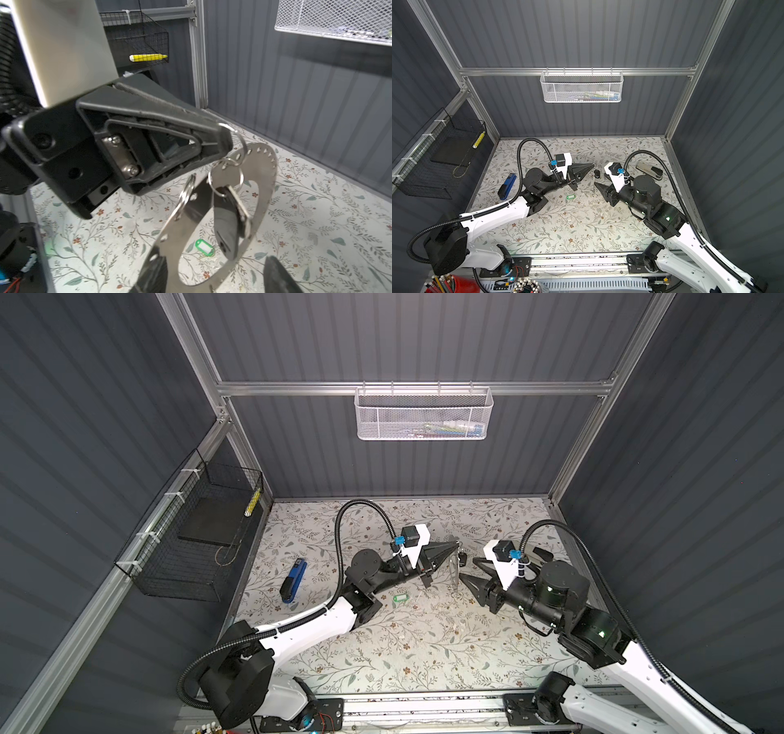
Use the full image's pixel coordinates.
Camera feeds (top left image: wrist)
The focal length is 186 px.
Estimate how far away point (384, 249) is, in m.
0.415
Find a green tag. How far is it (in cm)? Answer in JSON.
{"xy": [204, 246], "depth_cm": 42.4}
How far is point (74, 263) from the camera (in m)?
0.407
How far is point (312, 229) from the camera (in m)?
0.453
